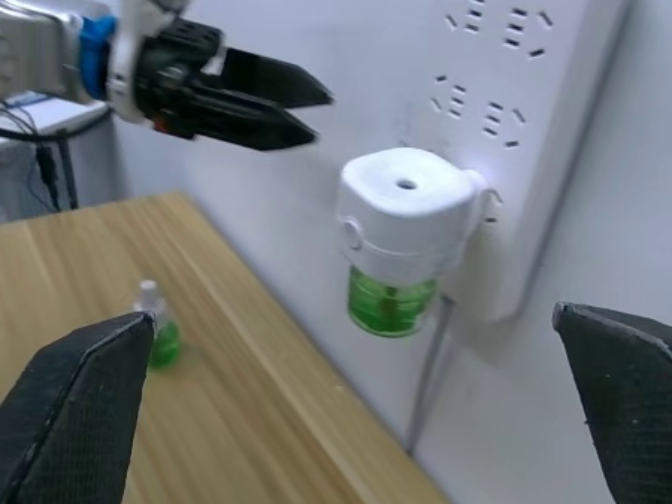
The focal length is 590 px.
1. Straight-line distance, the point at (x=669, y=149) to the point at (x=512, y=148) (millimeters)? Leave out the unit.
58
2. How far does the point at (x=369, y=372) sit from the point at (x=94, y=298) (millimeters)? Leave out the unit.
275
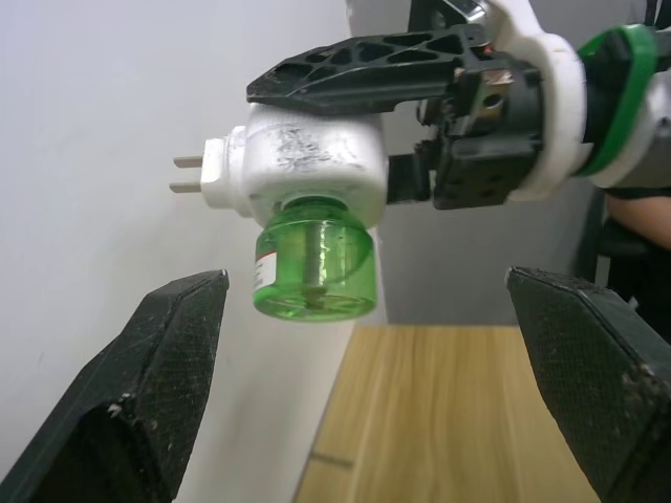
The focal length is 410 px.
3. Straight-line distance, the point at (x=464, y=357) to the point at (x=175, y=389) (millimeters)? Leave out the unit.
473
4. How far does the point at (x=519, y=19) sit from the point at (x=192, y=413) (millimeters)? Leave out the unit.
166
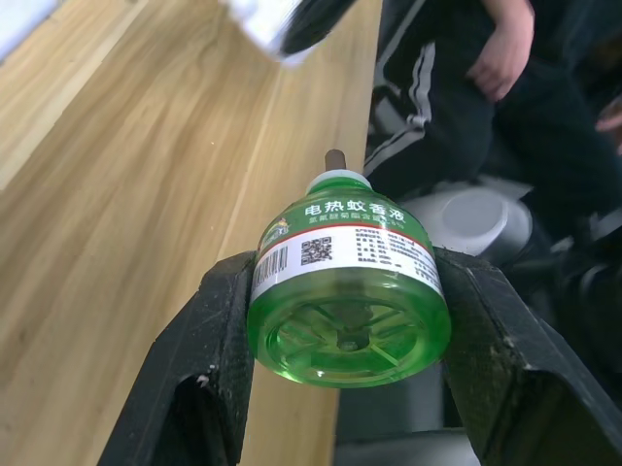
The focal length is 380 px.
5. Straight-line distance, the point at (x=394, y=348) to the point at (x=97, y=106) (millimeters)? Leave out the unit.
284
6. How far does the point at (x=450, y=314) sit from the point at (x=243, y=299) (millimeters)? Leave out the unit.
42
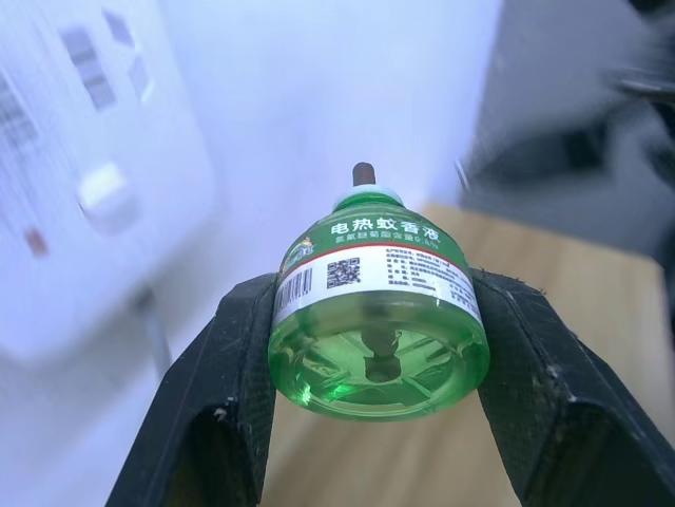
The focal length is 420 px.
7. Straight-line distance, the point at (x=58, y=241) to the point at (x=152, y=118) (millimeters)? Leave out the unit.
48
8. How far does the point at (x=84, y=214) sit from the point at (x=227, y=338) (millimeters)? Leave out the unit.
76
